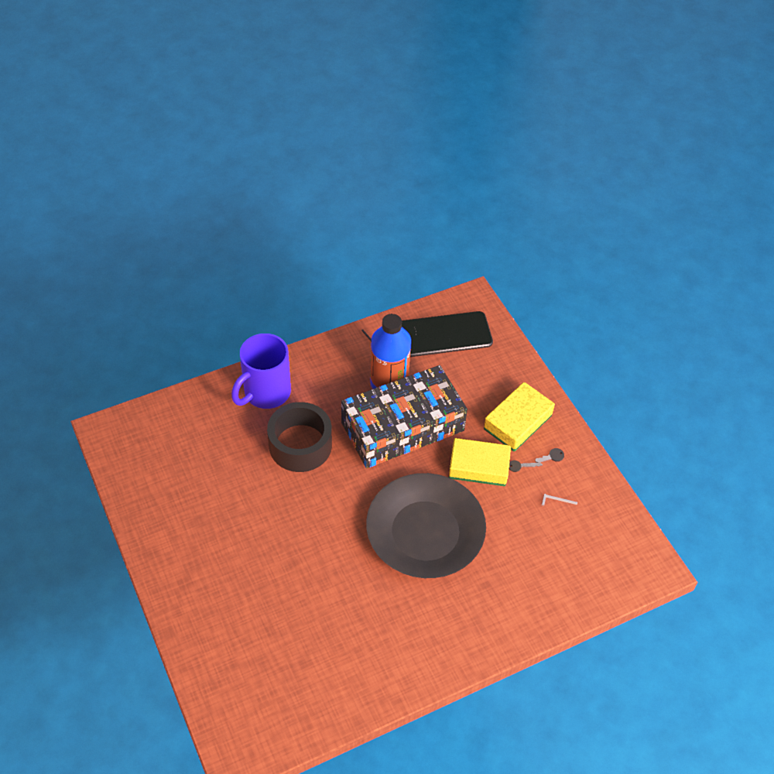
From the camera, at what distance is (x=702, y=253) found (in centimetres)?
304.1

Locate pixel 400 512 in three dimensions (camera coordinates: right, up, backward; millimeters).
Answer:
(20, -188, -1696)

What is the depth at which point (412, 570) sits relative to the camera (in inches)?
63.93

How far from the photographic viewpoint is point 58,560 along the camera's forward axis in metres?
2.45

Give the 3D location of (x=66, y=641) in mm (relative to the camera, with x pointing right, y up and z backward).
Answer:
(-660, -525, -2345)

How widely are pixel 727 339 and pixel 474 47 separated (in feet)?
4.23

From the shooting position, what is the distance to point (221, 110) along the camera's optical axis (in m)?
3.33

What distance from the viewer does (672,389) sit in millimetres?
2769

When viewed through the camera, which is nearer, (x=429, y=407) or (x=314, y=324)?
(x=429, y=407)

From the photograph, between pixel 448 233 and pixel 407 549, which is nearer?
pixel 407 549

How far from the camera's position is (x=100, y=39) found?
3.51 m

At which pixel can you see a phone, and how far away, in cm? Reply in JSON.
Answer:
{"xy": [448, 333], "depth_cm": 189.7}

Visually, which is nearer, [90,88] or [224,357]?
[224,357]

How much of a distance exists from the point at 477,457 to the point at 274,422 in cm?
31.3

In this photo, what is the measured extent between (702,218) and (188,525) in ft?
6.44

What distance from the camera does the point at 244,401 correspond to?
5.838ft

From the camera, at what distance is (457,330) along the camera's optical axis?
1.90m

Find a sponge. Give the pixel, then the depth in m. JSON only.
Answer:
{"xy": [480, 462], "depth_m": 1.721}

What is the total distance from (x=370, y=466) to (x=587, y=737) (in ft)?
2.87
